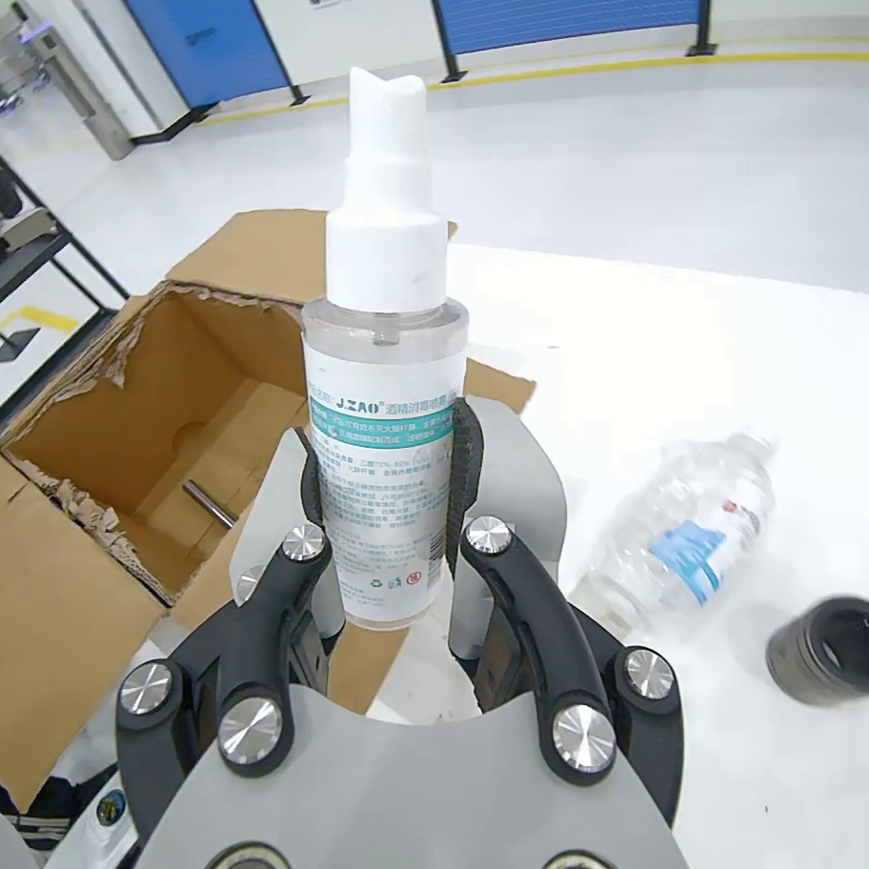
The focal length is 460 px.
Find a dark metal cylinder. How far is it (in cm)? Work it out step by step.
Location: (843, 651)
Opposite edges: (824, 600), (849, 697)
Span in pixels = √((849 - 824)² + (697 - 600)²) = 100 px
Real span ≈ 4.9 cm
Distance from the camera = focal length × real span / span in pixels = 460 × 4.9 / 100 = 22.5 cm
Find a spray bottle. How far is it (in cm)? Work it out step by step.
Location: (386, 340)
Opposite edges: (304, 349), (465, 349)
Span in pixels = 465 - 304 = 161 px
Real span ≈ 3.6 cm
Distance from the camera = focal length × real span / span in pixels = 460 × 3.6 / 161 = 10.3 cm
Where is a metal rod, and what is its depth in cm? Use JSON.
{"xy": [191, 487], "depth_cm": 50.5}
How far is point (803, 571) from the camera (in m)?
0.307
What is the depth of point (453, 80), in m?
2.757
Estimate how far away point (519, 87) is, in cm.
244.0
